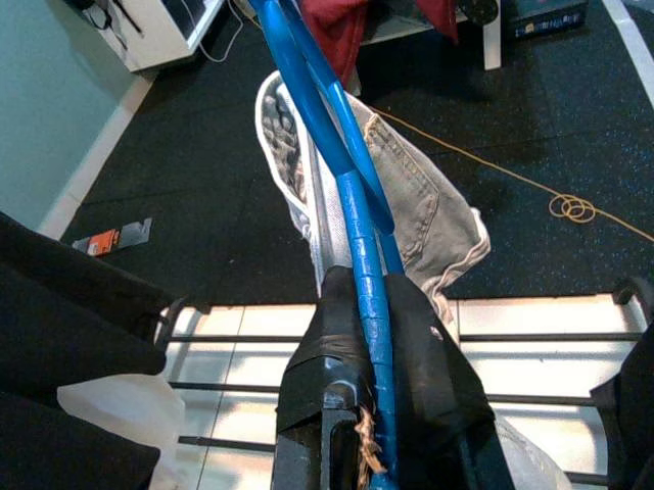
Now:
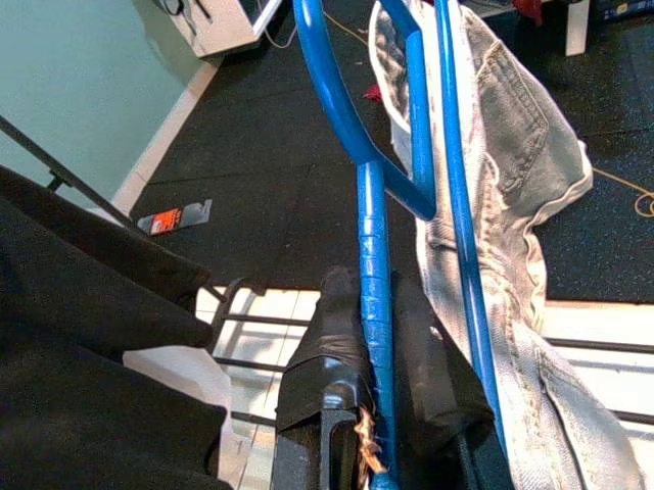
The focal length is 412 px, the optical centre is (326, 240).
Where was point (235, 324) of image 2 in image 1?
[180, 345]
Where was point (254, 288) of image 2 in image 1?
[199, 307]
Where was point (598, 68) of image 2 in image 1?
[512, 82]
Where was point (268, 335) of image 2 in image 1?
[215, 354]
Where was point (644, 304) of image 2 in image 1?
[560, 297]
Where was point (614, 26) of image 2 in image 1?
[525, 43]
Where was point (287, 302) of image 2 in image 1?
[233, 319]
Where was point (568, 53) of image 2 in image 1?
[486, 67]
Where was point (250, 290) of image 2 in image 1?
[195, 309]
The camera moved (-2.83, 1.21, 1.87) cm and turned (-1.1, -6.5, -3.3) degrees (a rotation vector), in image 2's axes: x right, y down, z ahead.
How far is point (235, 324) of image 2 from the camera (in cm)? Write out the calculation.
In image 1: (180, 345)
Lens distortion: small
Corrected for the turn = (180, 345) rotated by (1.1, 6.5, 3.3) degrees = (226, 326)
Disparity in x = 226 - 235 = -9 px, too small to triangulate
Depth ≈ 110.6 cm
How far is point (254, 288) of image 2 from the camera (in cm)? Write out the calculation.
In image 1: (199, 307)
Lens distortion: small
Corrected for the turn = (199, 307) rotated by (1.1, 6.5, 3.3) degrees = (246, 291)
Disparity in x = 246 - 254 = -8 px, too small to triangulate
Depth ≈ 111.6 cm
